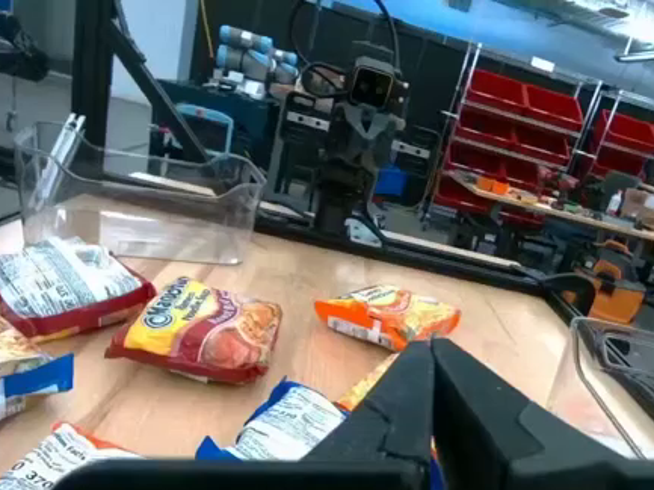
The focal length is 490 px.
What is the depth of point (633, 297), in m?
2.799
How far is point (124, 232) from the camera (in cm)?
52.0
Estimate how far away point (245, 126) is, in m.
2.681
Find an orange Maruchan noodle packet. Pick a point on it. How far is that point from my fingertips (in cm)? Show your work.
Where the fingertips would meet: at (426, 357), depth ≈ 10.9 cm
Orange Maruchan noodle packet: at (381, 315), depth ≈ 49.0 cm
Ahead = object depth - fingertip depth = 49.0 - 10.9 = 38.1 cm
Right of the fingertips ≈ -0.8 cm
Down from the fingertips ≈ 2.2 cm
Total distance = √(ahead² + right² + down²) = √(38.1² + (-0.8)² + 2.2²) = 38.2 cm
